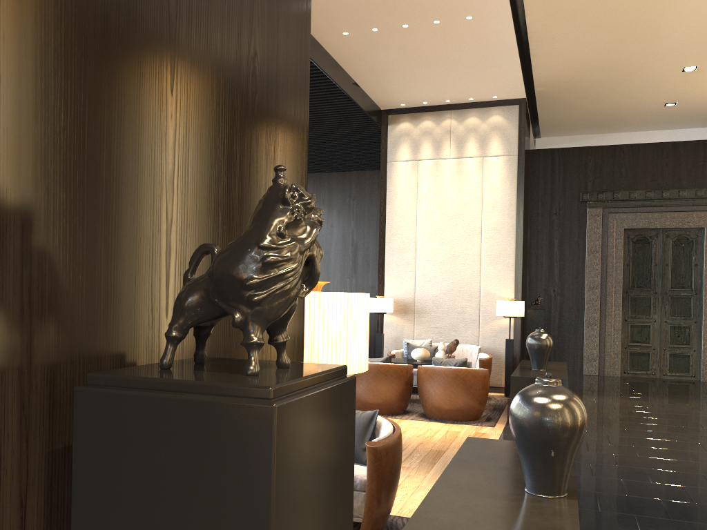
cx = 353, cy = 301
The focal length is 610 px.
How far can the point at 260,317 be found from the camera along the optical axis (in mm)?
666

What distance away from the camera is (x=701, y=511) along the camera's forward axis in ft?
12.7

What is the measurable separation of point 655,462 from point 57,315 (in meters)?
5.34

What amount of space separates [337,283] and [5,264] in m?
12.1

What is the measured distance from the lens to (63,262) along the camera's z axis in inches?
27.7

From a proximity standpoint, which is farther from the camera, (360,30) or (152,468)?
(360,30)

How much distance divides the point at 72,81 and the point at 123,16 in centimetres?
14

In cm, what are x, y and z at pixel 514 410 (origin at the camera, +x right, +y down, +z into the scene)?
(66, 44, 249)

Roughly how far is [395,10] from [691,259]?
7.55m

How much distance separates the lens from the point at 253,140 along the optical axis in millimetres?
1121

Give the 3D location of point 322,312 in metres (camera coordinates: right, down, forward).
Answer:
(-0.08, 0.03, 1.50)

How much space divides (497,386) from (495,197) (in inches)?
107

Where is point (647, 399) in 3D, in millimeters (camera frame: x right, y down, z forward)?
(4057, 1351, 8421)

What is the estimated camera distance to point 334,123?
922 cm

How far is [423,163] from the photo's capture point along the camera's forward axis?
9.09m

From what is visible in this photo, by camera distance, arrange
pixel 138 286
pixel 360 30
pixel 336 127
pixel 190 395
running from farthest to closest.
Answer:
pixel 336 127 → pixel 360 30 → pixel 138 286 → pixel 190 395

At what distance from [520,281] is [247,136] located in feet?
26.0

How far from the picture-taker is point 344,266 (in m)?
12.7

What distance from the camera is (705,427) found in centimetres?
654

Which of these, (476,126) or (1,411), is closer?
(1,411)

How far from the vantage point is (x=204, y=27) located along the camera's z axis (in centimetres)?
96

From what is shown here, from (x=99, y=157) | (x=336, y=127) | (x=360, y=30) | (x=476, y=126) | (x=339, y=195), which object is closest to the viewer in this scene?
(x=99, y=157)

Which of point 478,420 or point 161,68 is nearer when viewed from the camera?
point 161,68
